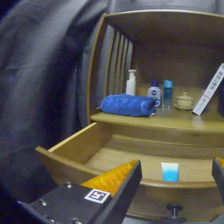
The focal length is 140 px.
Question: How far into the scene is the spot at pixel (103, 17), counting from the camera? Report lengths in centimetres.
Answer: approx. 39.3 centimeters

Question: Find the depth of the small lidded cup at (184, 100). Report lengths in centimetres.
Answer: approx. 54.9 centimeters

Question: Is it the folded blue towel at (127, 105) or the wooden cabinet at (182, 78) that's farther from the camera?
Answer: the wooden cabinet

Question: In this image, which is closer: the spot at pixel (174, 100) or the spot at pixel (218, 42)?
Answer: the spot at pixel (218, 42)

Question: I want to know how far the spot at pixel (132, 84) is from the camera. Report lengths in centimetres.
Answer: approx. 64.6 centimeters

